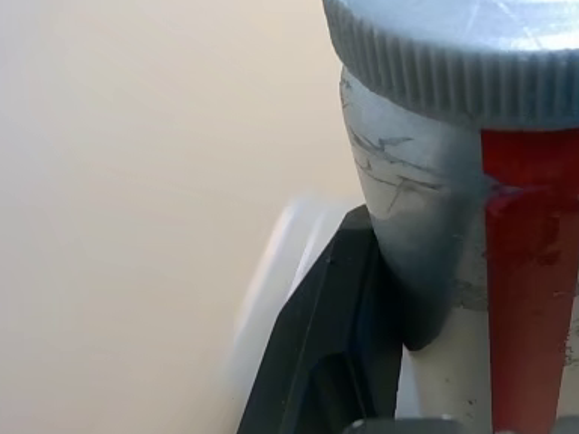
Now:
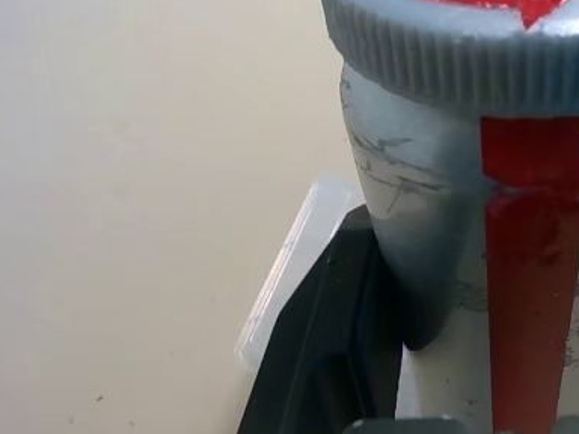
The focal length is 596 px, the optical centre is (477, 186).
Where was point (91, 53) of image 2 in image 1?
[68, 73]
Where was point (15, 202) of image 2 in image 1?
[3, 224]
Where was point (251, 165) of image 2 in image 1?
[228, 176]
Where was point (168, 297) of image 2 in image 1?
[154, 307]
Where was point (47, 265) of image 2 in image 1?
[38, 283]
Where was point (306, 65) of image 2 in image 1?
[279, 75]
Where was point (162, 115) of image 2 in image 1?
[140, 131]
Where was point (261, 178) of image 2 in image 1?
[238, 189]
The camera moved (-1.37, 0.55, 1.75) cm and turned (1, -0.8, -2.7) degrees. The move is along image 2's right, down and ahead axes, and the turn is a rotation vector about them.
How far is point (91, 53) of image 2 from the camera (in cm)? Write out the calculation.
Same point in image 1: (68, 73)
Lens distortion: too large to triangulate
Depth ≈ 40.9 cm
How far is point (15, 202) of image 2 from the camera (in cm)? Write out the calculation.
Same point in image 1: (3, 224)
Lens distortion: too large to triangulate
Depth ≈ 29.7 cm
